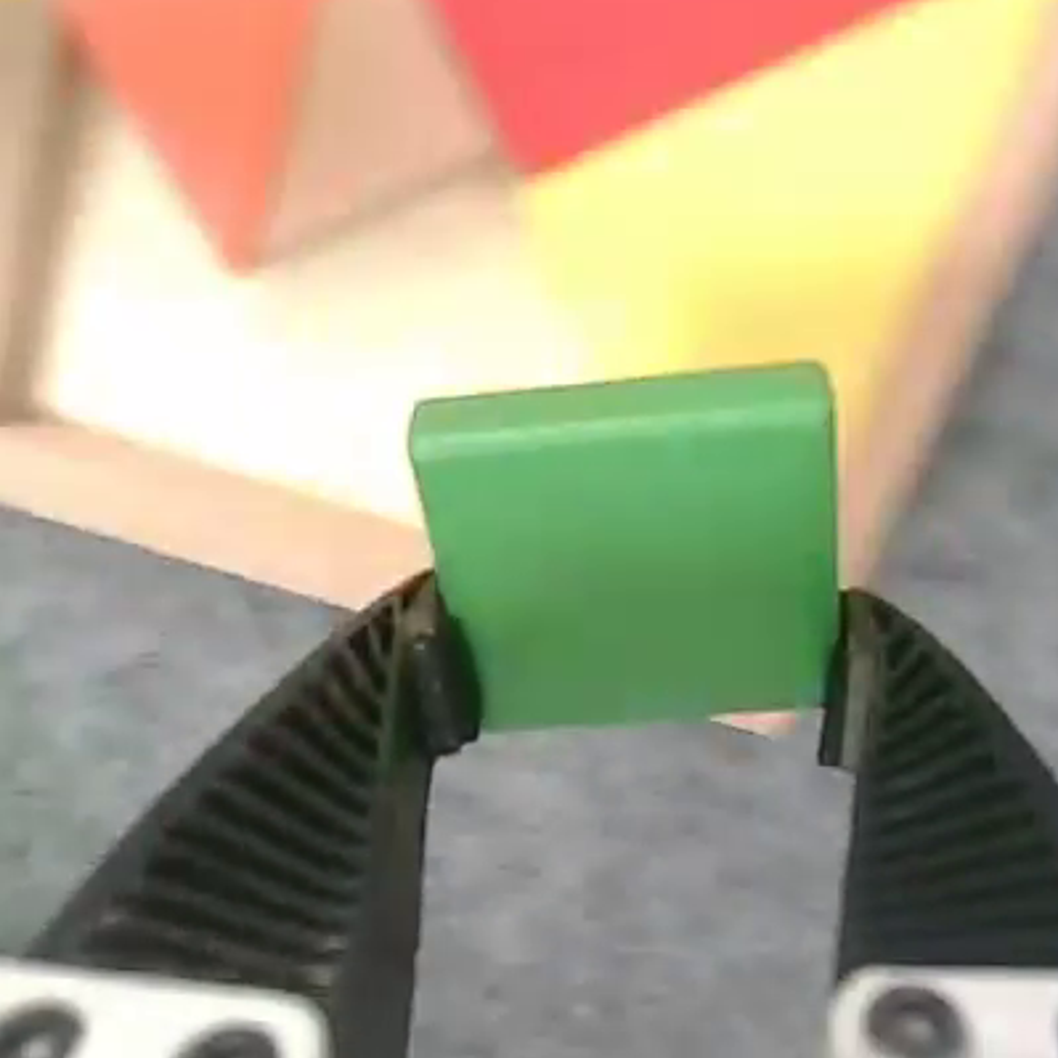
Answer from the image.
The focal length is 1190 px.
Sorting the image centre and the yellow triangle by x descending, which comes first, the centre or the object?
The object.

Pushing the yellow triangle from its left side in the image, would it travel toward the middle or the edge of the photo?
The edge.

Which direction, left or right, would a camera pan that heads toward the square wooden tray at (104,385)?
Left.

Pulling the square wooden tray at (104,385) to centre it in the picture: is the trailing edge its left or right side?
Left.

